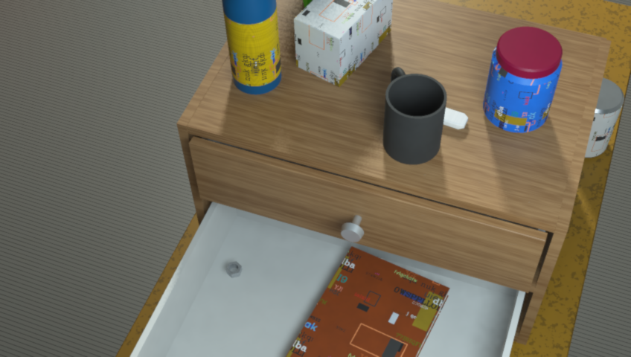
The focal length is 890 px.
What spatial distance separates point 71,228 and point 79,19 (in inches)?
31.05

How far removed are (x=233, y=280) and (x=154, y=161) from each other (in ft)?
3.974

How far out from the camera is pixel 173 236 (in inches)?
88.04

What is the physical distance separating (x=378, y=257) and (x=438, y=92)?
1.022ft

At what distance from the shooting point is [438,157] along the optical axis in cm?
102.7

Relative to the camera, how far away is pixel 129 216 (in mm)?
2275

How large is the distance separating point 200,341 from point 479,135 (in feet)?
1.494

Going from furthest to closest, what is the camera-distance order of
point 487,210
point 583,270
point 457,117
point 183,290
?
1. point 583,270
2. point 183,290
3. point 457,117
4. point 487,210

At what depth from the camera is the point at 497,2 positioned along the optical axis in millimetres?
1590

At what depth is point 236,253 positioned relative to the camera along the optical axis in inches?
49.52

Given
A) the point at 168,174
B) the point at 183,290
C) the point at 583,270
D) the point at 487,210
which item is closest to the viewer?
the point at 487,210

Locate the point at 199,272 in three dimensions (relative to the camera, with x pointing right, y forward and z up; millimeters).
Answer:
(-157, 1204, -128)

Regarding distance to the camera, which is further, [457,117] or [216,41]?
[216,41]

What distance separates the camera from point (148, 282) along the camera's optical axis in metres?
2.154

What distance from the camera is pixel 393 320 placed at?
45.80 inches

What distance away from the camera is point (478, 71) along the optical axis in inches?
43.68

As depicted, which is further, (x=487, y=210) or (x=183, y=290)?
(x=183, y=290)

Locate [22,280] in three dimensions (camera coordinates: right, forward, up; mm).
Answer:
(-716, 2167, -248)

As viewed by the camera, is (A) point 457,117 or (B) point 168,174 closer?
(A) point 457,117

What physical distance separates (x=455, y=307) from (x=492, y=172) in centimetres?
26.0

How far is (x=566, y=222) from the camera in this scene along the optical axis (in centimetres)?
96.7

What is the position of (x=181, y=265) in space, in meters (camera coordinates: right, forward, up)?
(-0.172, 1.140, -0.113)

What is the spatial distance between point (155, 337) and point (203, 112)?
287 millimetres
